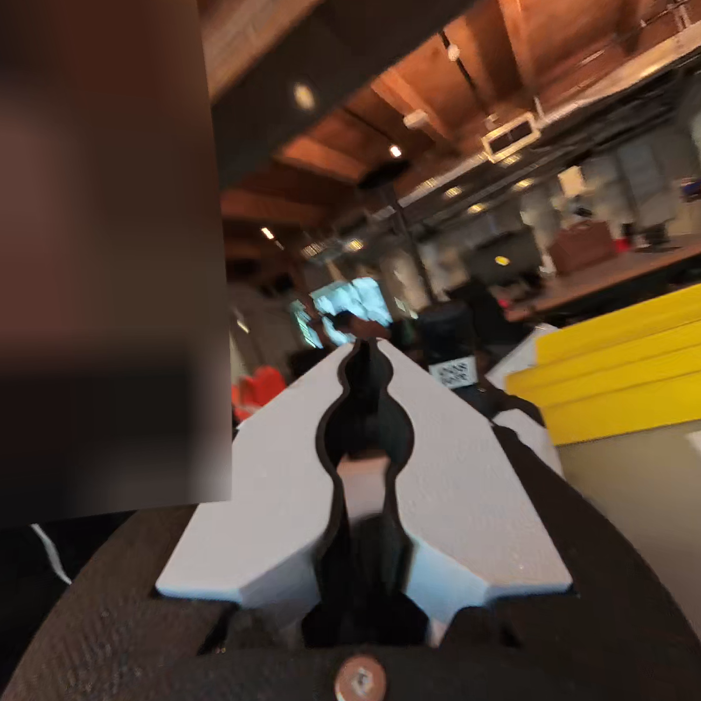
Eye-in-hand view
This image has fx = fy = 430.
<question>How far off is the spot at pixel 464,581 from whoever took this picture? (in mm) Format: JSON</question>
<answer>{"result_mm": 62}</answer>
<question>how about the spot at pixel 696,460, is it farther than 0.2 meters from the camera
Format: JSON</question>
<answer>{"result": true}</answer>
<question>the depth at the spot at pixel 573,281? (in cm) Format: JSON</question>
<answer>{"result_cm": 210.1}</answer>
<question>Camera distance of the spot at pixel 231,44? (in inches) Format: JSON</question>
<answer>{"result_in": 126.0}</answer>
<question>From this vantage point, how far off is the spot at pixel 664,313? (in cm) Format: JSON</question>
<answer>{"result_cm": 56.3}</answer>
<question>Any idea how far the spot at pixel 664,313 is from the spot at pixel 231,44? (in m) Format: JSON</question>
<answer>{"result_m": 3.548}</answer>
